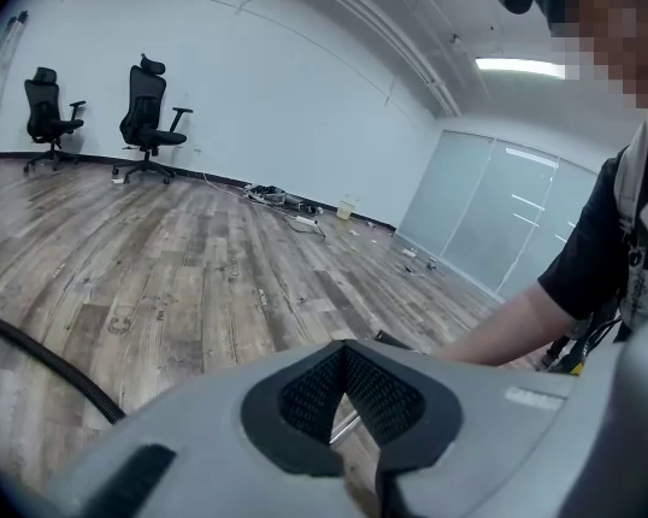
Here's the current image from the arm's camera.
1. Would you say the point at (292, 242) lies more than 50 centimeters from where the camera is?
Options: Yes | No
Yes
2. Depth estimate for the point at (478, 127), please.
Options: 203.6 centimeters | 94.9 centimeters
203.6 centimeters
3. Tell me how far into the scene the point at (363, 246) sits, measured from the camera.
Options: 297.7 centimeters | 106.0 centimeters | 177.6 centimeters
177.6 centimeters
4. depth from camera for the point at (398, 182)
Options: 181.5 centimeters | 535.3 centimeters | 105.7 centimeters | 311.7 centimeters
311.7 centimeters
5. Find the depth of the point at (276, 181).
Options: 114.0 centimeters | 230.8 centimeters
230.8 centimeters
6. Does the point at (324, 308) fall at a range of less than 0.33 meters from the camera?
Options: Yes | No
No
